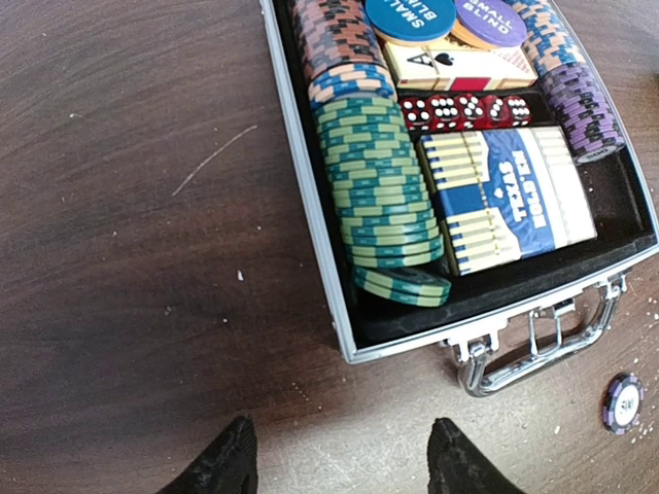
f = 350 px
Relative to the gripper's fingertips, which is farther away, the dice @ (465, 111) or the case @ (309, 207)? the dice
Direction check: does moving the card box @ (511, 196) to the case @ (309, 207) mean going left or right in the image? left
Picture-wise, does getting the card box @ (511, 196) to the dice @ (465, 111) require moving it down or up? up
